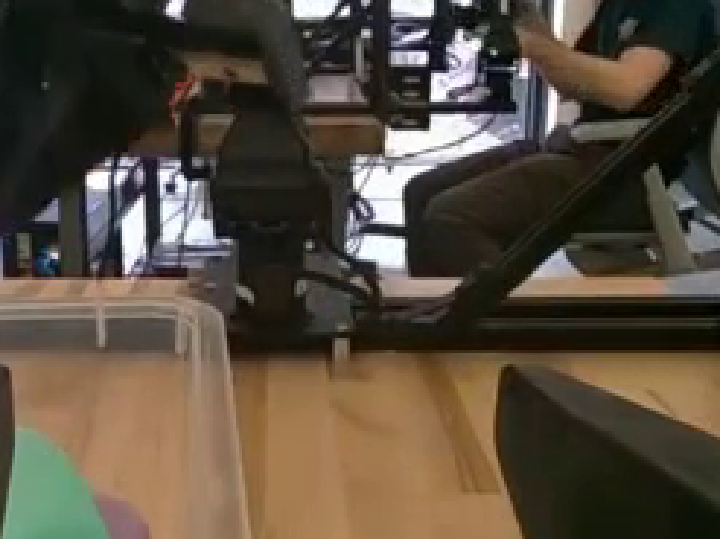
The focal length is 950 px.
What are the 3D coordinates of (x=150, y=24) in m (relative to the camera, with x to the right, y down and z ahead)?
(-0.077, -0.090, 0.337)

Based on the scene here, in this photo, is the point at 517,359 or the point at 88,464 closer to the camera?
the point at 88,464

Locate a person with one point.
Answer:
[613,30]

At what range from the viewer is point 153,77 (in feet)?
1.136

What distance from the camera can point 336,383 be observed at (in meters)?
0.692

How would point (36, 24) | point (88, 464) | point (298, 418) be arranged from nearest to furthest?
point (36, 24), point (88, 464), point (298, 418)

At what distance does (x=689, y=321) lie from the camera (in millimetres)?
789

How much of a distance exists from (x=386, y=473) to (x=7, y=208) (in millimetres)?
317

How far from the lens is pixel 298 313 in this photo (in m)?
0.745

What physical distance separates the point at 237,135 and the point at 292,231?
0.294 feet

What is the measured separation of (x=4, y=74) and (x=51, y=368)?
0.405 m

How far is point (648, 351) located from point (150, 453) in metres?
0.399

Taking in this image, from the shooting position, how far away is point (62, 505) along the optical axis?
0.735 feet

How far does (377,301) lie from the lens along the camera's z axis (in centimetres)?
77.0

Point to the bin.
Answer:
(205, 496)

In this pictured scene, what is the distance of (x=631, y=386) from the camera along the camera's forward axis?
2.323 feet

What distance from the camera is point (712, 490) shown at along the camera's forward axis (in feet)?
0.261

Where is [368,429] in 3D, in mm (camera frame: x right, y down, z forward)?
(3, 103, 622)

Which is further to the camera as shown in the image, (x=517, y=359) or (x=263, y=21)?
(x=517, y=359)
